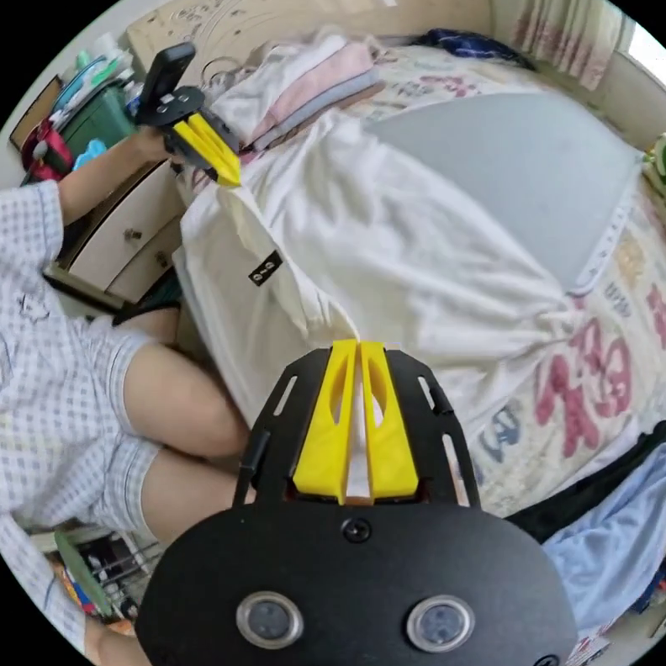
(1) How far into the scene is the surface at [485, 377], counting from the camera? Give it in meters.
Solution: 0.306 meters
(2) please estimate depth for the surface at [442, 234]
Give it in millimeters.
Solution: 367 millimeters
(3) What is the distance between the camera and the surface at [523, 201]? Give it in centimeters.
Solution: 35.8 centimeters
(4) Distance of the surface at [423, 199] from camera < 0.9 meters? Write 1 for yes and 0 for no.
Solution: 1
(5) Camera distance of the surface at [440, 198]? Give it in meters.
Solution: 0.373 meters
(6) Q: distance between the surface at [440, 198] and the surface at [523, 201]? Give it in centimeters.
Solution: 20.8 centimeters
